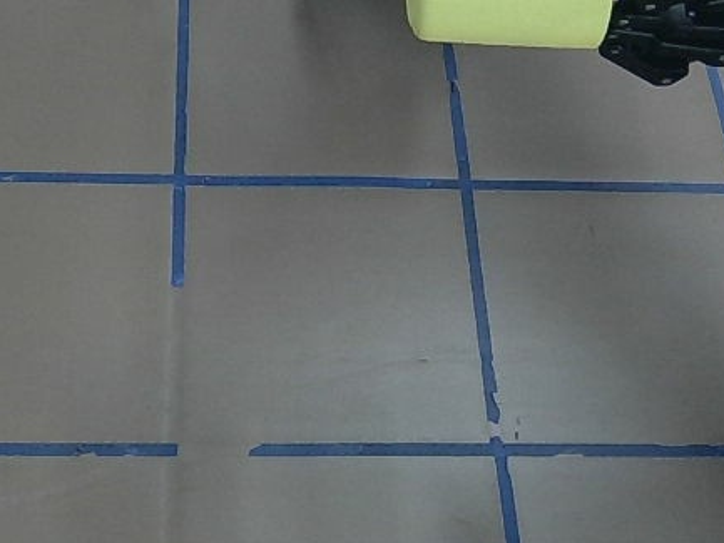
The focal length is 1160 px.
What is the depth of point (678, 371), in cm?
90.3
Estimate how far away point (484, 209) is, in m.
0.973
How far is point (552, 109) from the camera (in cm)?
102.9
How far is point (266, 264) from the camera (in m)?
0.932
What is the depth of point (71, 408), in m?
0.864
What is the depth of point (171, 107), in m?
1.001
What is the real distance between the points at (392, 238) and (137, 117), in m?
0.241
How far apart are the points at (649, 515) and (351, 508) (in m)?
0.216
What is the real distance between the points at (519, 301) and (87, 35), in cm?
44.4
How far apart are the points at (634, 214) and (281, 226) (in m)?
0.297
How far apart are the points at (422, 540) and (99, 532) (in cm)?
22.9
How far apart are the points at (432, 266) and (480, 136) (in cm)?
13.8
